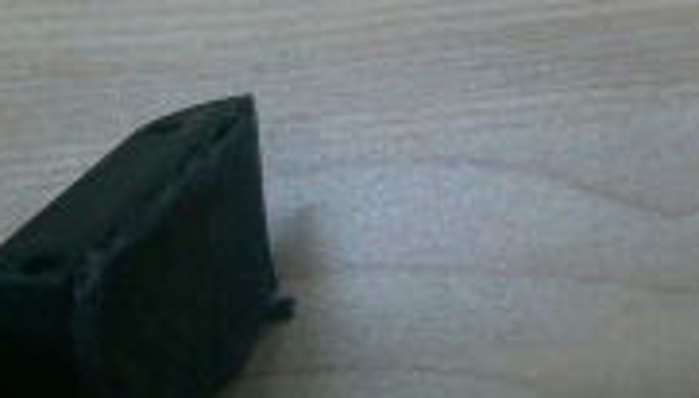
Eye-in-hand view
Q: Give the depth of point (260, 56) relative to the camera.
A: 123 millimetres
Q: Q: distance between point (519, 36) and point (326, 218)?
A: 37 millimetres
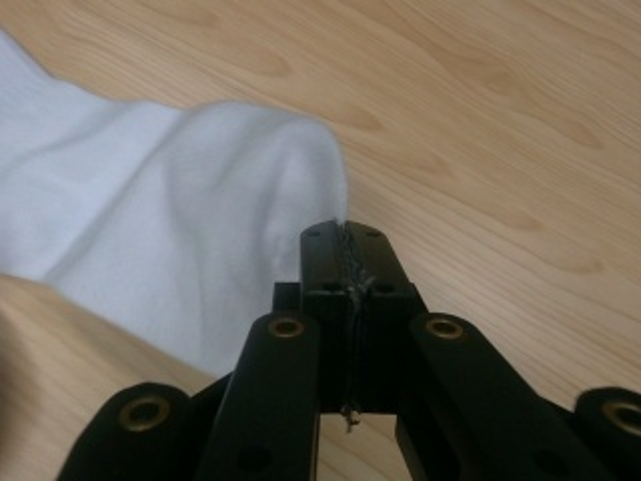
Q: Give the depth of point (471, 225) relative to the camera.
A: 198 millimetres
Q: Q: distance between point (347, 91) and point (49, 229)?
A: 142 millimetres
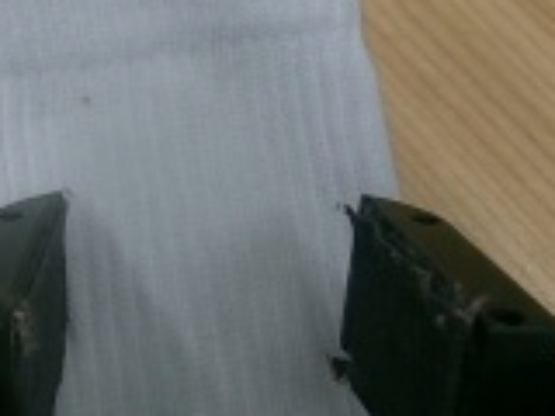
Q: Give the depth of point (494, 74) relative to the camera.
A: 140 millimetres
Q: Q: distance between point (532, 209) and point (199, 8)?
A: 65 millimetres
